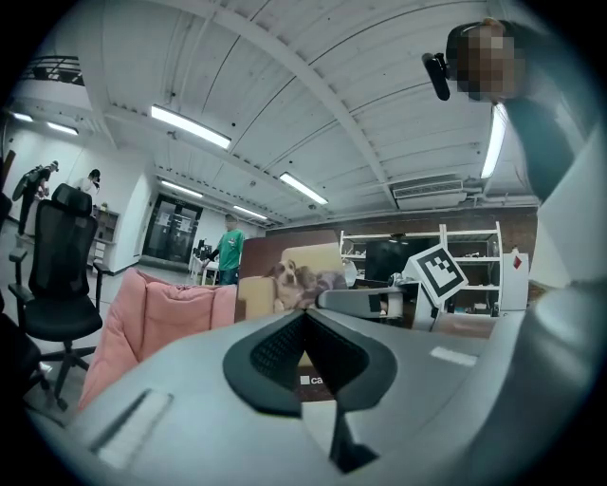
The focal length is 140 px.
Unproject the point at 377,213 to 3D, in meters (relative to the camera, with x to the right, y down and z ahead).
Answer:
(1.891, -0.684, 3.282)

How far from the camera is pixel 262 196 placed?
4.069m

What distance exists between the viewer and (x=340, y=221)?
4.077 meters

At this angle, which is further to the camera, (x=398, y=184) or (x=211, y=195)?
(x=211, y=195)

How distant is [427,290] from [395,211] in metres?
3.605

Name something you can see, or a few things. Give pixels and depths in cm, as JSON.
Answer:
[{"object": "book", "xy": [284, 286], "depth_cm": 19.4}]

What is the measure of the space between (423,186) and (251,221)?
4952mm

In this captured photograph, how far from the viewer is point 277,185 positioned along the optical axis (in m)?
3.090

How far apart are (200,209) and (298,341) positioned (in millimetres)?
5803

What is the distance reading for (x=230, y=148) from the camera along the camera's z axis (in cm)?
218.6

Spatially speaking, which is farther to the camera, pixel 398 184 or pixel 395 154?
pixel 398 184

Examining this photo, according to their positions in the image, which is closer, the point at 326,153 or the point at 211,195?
the point at 326,153

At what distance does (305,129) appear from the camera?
1733 mm

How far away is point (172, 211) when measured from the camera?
382.3 cm

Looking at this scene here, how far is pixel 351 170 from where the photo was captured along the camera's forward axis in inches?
95.74

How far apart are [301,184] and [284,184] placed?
86.3 centimetres

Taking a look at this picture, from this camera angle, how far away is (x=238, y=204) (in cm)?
427.9

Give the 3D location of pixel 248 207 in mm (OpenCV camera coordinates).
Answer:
(-1747, -1096, 4500)
